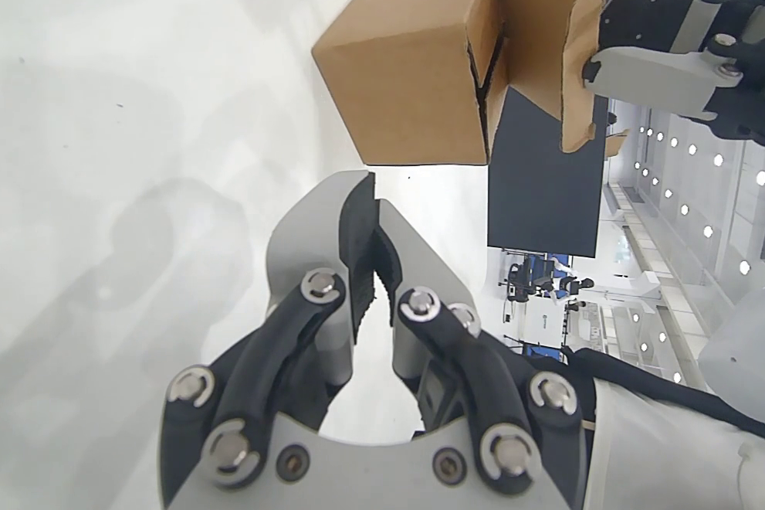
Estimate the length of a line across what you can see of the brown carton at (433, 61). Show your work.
Real span ≈ 13.4 cm
Opposite edges: (316, 62), (586, 60)
Apparent span = √((586 − 316)² + (62 − 60)²) = 270 px
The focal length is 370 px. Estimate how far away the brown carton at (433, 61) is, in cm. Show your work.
Distance = focal length × real span / apparent span = 370 × 13.4 / 270 = 18.4 cm
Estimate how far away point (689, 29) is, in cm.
17.0
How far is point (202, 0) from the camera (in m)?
0.137
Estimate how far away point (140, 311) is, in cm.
12.1
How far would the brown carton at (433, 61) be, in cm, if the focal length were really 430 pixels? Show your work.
Distance = focal length × real span / apparent span = 430 × 13.4 / 270 = 21.3 cm
